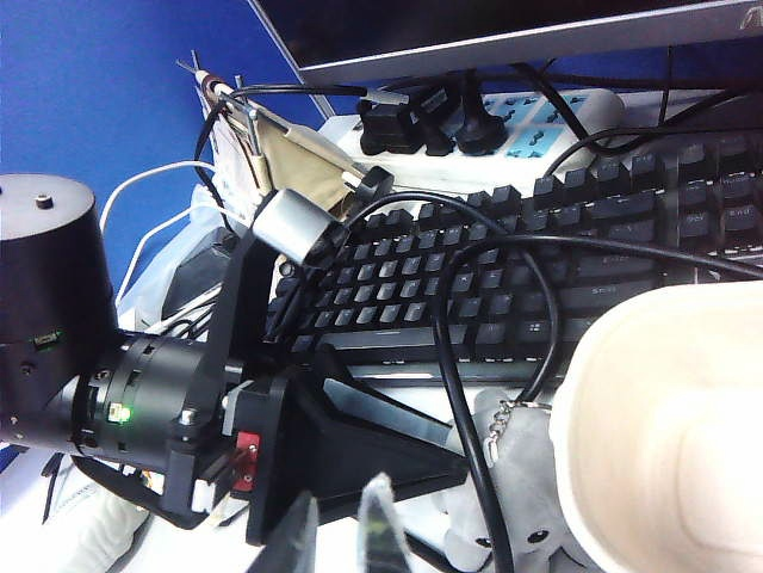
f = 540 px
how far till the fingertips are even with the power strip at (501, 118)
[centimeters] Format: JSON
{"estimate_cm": 36.5}

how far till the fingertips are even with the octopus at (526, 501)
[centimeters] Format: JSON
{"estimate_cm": 8.0}

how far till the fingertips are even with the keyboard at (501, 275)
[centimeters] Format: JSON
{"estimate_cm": 21.3}

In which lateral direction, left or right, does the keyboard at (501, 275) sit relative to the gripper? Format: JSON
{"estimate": "right"}

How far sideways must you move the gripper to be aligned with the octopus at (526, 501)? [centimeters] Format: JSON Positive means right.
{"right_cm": 6.3}

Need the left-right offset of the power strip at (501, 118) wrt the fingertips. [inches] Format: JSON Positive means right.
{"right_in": 3.5}

